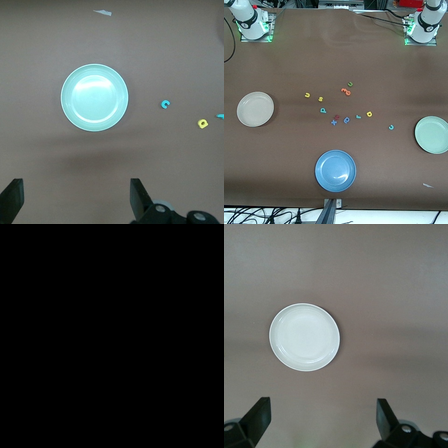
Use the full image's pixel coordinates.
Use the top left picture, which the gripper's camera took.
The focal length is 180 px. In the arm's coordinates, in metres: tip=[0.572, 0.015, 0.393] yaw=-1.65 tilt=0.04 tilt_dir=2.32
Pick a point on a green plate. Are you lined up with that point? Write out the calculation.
Green plate: pixel (94, 97)
Going straight down, the gripper lands at: (89, 118)
Error right in the image ≈ 0.017 m
Error up in the image ≈ 0.065 m
Image right, in the arm's axes = (cos(yaw), sin(yaw)) = (cos(-1.65), sin(-1.65)) = (-0.079, -0.997)
Image up, in the arm's axes = (-sin(yaw), cos(yaw)) = (0.997, -0.079)
Move = error right × image right + error up × image up = 0.017 × (-0.079, -0.997) + 0.065 × (0.997, -0.079) = (0.063, -0.022) m
Target = tip + move = (0.572, 0.015) + (0.063, -0.022) = (0.635, -0.007) m
Length of the move = √(0.063² + (-0.022)²) = 0.067 m
Lined up (within 0.02 m)? 0.067 ≥ 0.02, so no
